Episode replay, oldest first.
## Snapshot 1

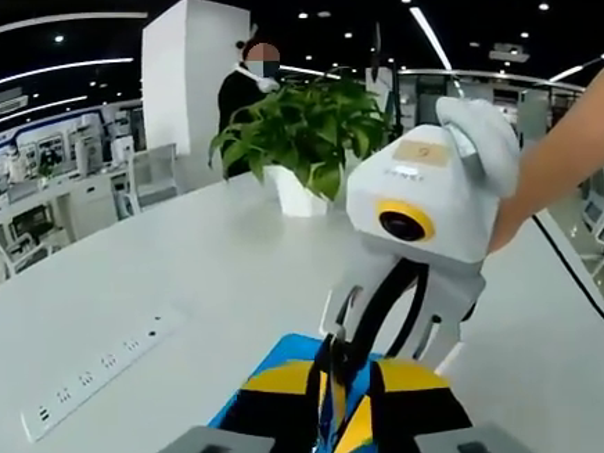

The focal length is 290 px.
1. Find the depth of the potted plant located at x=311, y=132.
approximately 2 ft
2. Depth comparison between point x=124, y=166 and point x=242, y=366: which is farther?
point x=124, y=166
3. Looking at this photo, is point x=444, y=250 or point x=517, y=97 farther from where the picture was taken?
point x=517, y=97
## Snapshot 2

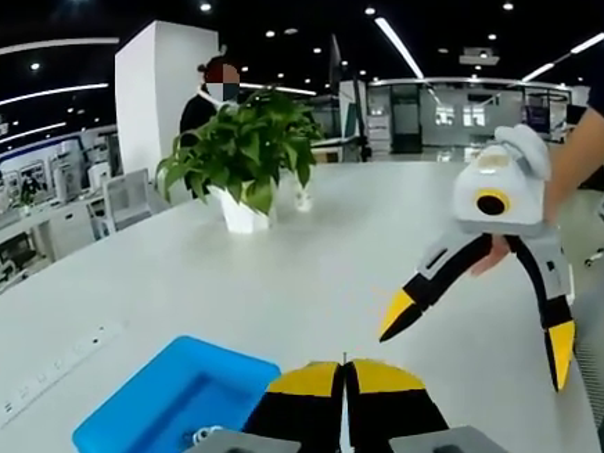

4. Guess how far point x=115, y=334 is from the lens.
approximately 1 ft
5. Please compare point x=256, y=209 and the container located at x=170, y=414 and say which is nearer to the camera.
the container located at x=170, y=414
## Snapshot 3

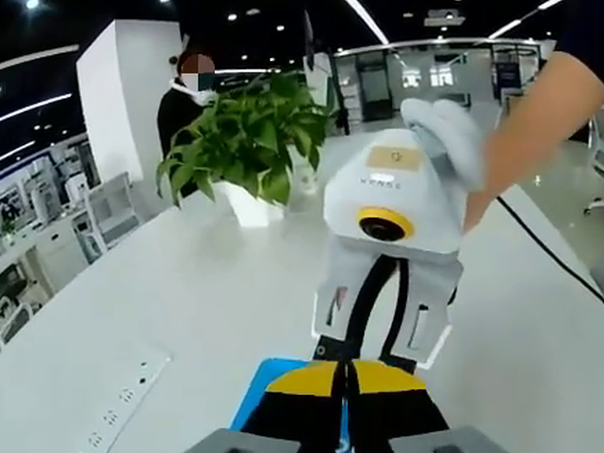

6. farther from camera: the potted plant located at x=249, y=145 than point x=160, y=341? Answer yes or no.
yes
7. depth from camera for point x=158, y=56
approximately 9 ft
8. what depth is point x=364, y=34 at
approximately 15 ft
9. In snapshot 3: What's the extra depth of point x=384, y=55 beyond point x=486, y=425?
approximately 15 ft
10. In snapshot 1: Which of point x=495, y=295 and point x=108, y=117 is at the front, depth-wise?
point x=495, y=295
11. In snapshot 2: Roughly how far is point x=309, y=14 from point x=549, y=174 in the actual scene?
approximately 14 ft
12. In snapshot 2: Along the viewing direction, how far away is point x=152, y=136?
approximately 9 ft
